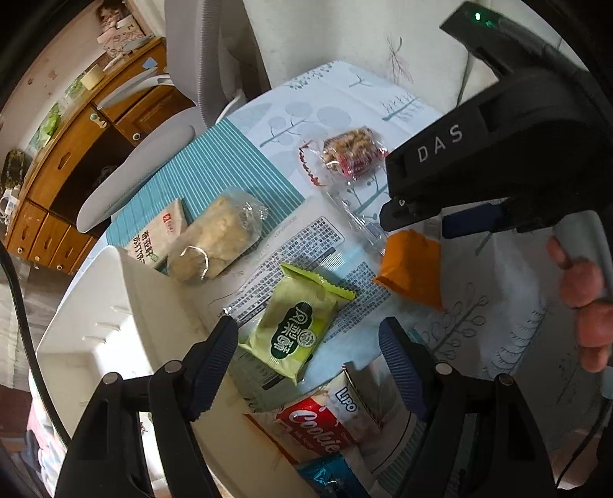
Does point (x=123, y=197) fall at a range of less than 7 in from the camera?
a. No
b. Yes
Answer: a.
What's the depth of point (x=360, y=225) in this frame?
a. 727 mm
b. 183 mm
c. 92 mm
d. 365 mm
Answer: b.
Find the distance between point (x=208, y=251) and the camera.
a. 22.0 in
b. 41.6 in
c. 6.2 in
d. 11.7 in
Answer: c.
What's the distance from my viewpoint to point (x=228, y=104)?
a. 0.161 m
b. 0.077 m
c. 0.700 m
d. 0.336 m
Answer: d.
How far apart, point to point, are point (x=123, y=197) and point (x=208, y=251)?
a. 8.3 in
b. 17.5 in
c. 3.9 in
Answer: a.
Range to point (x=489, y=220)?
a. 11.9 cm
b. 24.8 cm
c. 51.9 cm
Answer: a.
